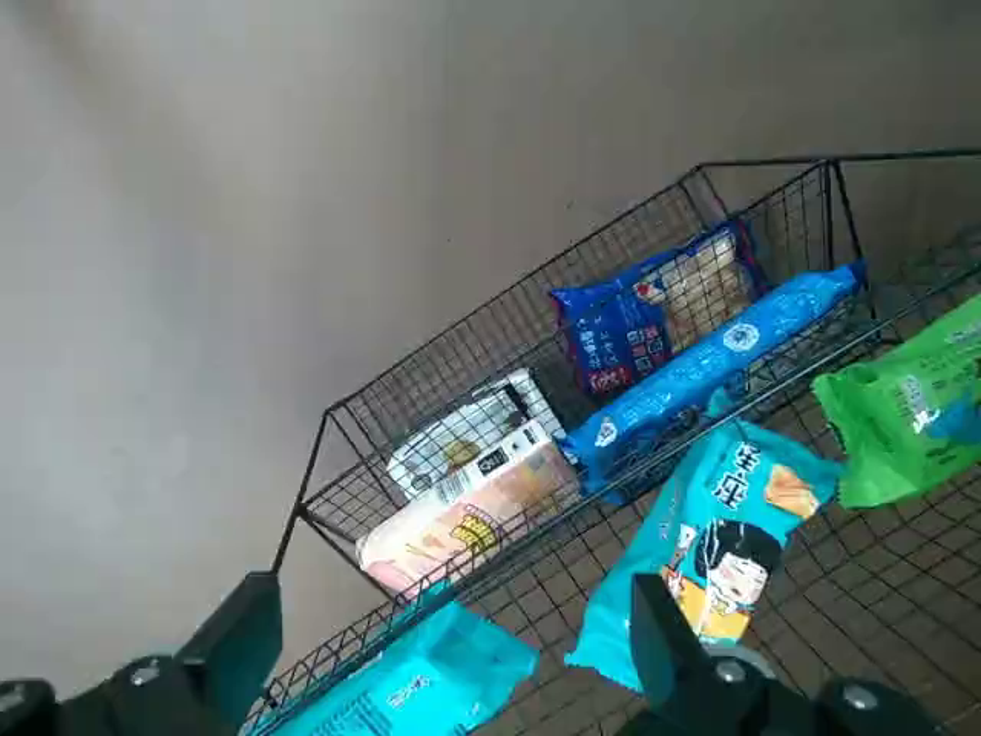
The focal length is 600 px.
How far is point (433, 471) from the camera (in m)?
0.54
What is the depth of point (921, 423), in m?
0.20
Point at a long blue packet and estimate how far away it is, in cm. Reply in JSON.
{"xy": [624, 428], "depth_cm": 38.3}
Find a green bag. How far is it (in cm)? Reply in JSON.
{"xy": [905, 410], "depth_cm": 20.2}
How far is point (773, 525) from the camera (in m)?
0.20
